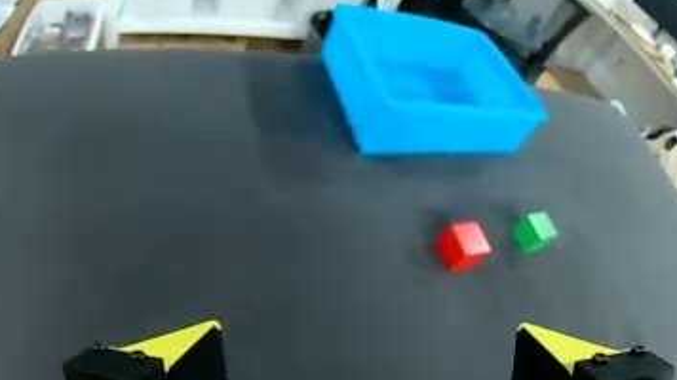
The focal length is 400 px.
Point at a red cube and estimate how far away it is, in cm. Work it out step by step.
Pixel: (463, 247)
Edge pixels: (442, 255), (483, 235)
Size in pixels = √((483 - 442)² + (255 - 235)²) = 46 px
Physical size ≈ 3.9 cm
Distance = focal length × physical size / size in pixels = 400 × 3.9 / 46 = 33.9 cm
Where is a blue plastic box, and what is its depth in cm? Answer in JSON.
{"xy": [425, 86], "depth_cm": 49.7}
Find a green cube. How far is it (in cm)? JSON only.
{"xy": [535, 230], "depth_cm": 37.0}
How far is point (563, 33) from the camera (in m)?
1.114
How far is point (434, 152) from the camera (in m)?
0.422
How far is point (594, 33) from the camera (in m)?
2.819
